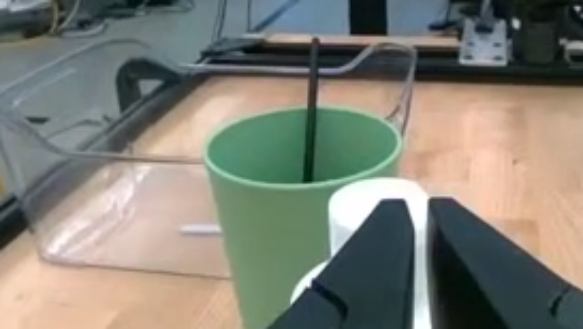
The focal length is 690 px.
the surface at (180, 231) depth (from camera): 16.3 inches
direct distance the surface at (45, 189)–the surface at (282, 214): 8.4 inches
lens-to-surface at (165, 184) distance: 15.7 inches
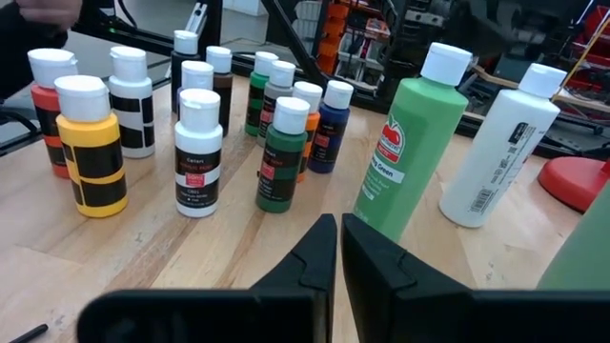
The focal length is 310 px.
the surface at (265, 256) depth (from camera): 9.2 inches
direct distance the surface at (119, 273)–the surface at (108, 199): 2.3 inches
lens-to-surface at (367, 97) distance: 22.7 inches
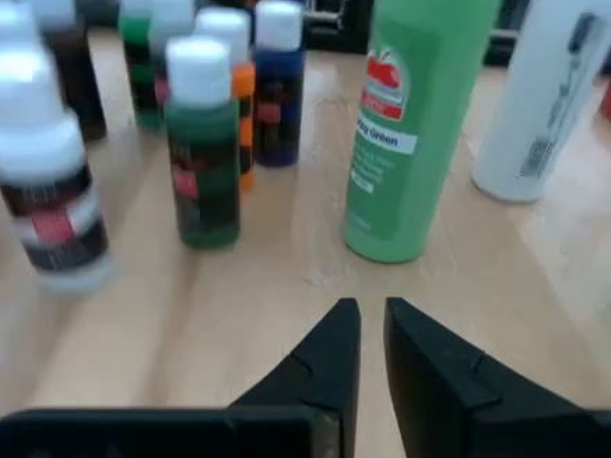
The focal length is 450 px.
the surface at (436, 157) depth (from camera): 8.1 inches
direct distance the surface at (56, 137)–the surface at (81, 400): 3.9 inches
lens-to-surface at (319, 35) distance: 20.4 inches
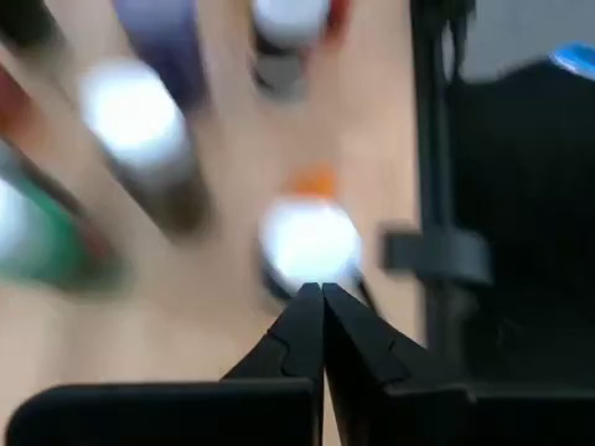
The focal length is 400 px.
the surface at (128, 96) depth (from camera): 5.4 inches
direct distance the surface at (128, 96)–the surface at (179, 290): 4.3 inches
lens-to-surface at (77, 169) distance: 8.7 inches
